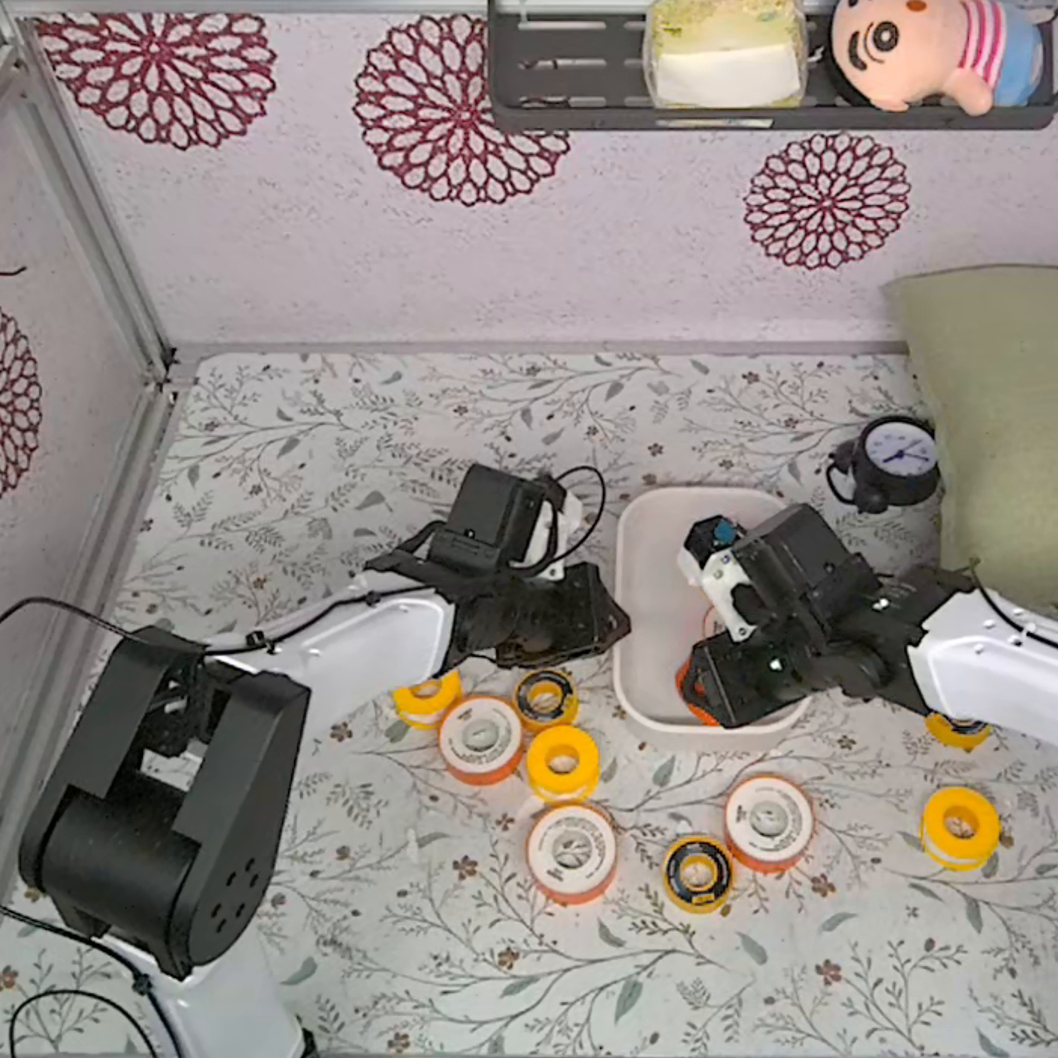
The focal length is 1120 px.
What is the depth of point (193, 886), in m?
0.47
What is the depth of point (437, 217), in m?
1.16
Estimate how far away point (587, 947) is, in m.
0.84
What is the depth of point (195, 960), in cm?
48.1
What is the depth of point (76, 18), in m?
0.98
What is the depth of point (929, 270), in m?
1.22
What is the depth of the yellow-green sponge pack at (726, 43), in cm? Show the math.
Actual size ≈ 13.8 cm
Edges: (641, 43), (810, 43)
Apparent size = 810 - 641 = 169 px
Distance = focal length · actual size / apparent size = 1120 · 13.8 / 169 = 91.5 cm
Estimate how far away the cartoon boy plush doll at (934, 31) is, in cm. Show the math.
Actual size ≈ 17.6 cm
Edges: (826, 31), (1043, 31)
Apparent size = 1043 - 826 = 217 px
Distance = focal length · actual size / apparent size = 1120 · 17.6 / 217 = 90.8 cm
